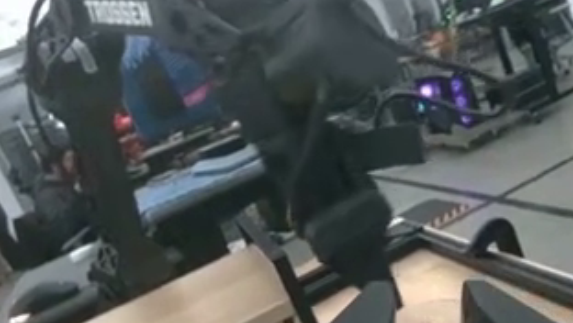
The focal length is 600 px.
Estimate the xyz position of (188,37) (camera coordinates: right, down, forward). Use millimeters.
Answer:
(-67, -86, 436)

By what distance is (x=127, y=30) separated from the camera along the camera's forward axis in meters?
0.51

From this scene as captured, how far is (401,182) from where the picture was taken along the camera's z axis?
4453mm

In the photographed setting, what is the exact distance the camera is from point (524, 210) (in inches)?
118.31

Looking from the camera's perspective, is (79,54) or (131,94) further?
(131,94)

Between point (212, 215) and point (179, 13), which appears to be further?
point (212, 215)

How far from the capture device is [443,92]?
15.545ft

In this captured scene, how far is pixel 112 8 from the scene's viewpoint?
51.7 centimetres

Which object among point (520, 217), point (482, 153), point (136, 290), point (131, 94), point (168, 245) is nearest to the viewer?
point (136, 290)

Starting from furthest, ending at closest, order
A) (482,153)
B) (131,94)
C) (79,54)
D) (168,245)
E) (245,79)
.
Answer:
(482,153) > (131,94) > (168,245) > (79,54) > (245,79)

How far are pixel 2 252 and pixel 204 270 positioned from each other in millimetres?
4396

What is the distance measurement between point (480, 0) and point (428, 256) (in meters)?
4.43

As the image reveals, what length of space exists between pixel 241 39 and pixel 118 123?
33.7 centimetres

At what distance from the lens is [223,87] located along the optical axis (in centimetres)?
43.0

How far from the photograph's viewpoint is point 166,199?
3.831ft

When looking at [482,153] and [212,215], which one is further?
[482,153]

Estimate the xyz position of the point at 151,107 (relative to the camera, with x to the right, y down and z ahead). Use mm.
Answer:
(-258, -104, 1219)

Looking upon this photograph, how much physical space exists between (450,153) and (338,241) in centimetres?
447.4

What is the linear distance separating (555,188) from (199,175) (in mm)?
2442

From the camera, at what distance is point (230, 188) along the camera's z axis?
3.707 ft

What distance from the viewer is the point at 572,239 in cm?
247.8

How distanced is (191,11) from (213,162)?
0.98 m

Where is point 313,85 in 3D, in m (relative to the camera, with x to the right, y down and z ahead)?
(0.018, -0.048, 0.381)
